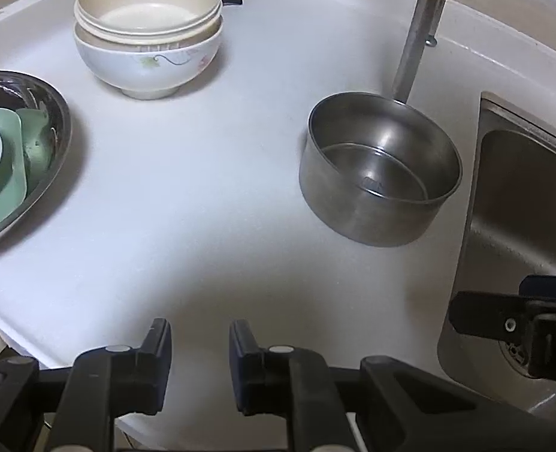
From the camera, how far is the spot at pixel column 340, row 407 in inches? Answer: 3.1
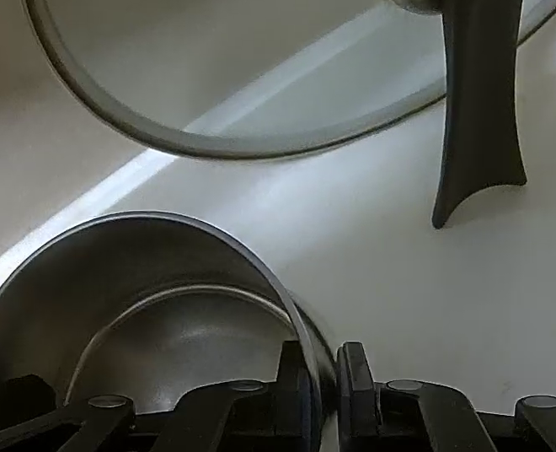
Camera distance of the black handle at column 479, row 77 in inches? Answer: 10.3
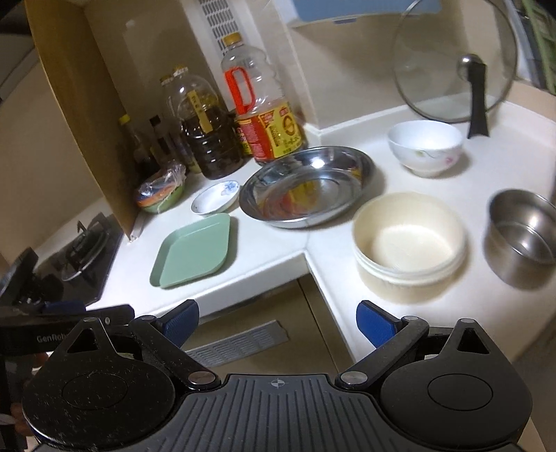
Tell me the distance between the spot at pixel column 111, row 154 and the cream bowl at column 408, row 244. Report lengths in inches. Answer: 25.3
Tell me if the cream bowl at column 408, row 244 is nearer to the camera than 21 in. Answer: Yes
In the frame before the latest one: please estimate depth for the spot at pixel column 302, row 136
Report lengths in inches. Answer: 14.7
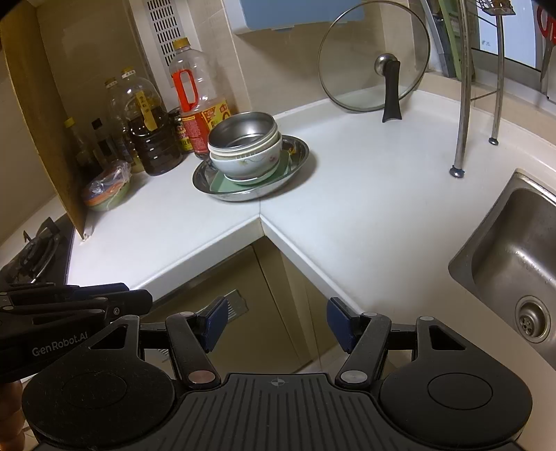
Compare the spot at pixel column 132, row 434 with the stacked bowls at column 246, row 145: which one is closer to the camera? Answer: spot at pixel column 132, row 434
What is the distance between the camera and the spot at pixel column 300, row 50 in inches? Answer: 18.7
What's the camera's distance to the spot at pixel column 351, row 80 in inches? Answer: 22.8
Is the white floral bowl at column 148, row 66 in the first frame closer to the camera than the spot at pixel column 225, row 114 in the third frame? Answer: Yes
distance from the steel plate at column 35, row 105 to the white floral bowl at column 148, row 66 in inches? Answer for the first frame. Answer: 3.7
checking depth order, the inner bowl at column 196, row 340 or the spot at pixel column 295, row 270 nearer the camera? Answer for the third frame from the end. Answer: inner bowl at column 196, row 340
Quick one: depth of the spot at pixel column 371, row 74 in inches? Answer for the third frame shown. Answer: 15.9
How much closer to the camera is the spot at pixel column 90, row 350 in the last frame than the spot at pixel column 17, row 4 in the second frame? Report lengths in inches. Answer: 7.6
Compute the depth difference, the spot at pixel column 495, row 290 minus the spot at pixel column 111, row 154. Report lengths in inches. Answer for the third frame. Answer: -13.0
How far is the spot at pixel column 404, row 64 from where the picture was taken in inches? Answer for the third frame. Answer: 15.6
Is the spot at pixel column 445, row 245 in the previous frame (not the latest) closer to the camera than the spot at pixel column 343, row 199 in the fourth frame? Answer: Yes
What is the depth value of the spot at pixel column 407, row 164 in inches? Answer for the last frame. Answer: 16.4
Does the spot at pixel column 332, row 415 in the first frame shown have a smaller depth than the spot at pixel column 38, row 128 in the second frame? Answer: Yes
